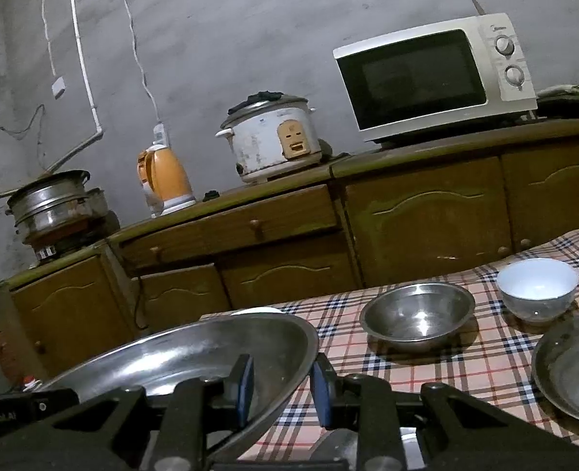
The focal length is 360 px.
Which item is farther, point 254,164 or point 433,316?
point 254,164

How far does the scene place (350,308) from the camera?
655mm

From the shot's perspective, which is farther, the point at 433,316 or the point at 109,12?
the point at 109,12

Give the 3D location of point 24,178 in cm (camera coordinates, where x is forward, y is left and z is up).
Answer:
(184.6, 169.3, 41.9)

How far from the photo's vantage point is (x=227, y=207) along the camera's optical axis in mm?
932

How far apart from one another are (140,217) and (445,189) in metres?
1.426

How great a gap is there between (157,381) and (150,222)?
0.923m

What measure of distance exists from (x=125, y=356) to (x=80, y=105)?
1.907 metres

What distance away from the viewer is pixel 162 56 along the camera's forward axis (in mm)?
1399

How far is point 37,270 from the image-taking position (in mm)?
1013

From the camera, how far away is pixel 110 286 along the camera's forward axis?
1.114 metres

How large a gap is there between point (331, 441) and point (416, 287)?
12.25 inches

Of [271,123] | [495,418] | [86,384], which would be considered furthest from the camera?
[271,123]

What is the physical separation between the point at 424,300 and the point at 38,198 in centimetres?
121.3

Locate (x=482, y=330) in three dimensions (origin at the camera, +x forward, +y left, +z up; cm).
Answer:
(46.1, -28.5, -13.2)

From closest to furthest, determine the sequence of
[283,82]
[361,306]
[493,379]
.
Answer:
1. [493,379]
2. [361,306]
3. [283,82]

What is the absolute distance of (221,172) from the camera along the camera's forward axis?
146.4cm

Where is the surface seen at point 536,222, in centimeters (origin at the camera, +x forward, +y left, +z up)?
(67.9, -56.2, 4.6)

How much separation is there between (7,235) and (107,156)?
0.867 metres

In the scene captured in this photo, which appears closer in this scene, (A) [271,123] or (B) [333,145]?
(A) [271,123]

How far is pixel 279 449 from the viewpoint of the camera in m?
0.360

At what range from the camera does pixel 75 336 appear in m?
1.062

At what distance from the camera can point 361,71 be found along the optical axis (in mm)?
802
